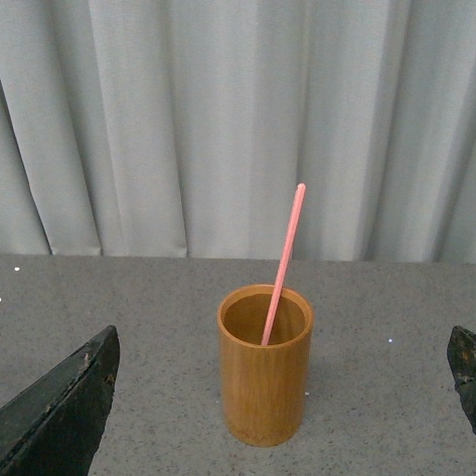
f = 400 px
true width of the cup seen at (264, 377) (m): 0.074
the cup seen at (264, 377) observed depth (m): 0.324
the cup seen at (264, 377) overall length (m): 0.148
